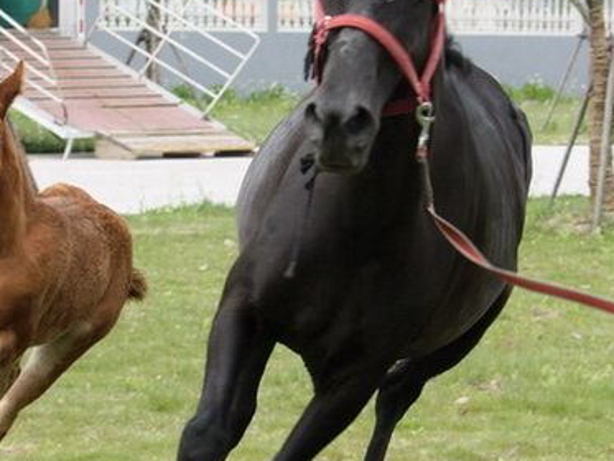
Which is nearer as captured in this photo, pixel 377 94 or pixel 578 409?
pixel 377 94

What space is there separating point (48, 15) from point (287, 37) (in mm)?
9981

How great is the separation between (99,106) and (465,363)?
1352 centimetres

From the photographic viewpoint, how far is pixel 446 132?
5.90 metres

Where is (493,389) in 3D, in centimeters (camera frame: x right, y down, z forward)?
(99, 84, 1018)

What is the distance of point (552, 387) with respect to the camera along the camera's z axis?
10.2m

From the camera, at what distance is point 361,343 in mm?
5714

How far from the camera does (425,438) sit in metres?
9.07

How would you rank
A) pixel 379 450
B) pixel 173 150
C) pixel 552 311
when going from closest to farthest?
pixel 379 450
pixel 552 311
pixel 173 150

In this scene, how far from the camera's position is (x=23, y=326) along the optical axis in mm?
6790

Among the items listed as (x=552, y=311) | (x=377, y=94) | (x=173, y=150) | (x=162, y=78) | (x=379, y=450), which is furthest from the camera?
(x=162, y=78)

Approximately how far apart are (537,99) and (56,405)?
27.1 m

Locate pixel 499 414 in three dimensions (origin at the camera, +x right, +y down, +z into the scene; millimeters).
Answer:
(967, 921, 9615)

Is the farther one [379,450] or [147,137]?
[147,137]

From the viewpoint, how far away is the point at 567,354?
11.1 meters

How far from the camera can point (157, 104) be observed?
79.5ft

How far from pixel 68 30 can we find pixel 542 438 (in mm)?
17465

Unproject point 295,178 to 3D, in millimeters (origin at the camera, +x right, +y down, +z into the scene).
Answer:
(-34, -155, 5773)

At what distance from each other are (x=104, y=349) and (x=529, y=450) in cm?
310

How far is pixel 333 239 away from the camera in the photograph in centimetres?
558

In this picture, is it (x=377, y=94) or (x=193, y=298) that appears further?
(x=193, y=298)

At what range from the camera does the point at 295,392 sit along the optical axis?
10.0 metres

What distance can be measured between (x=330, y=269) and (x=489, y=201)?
36.2 inches
